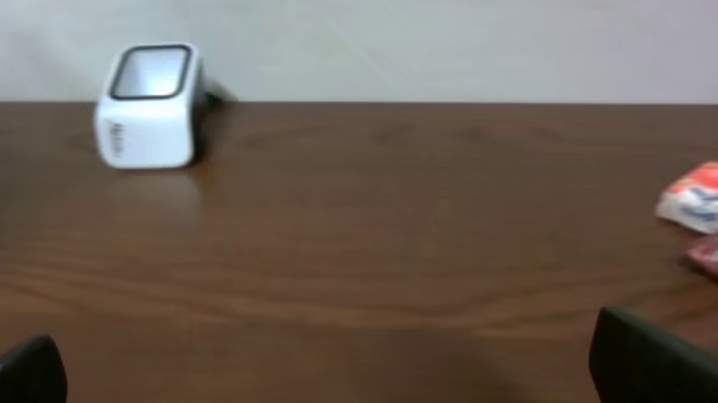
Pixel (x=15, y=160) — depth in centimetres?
49 centimetres

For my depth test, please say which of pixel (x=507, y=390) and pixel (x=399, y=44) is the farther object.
Pixel (x=399, y=44)

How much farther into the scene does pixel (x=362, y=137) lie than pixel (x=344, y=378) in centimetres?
24 centimetres

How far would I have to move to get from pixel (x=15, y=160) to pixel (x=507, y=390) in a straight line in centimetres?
49 centimetres

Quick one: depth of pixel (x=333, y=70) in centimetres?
59 centimetres

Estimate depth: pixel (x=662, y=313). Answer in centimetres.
34 centimetres

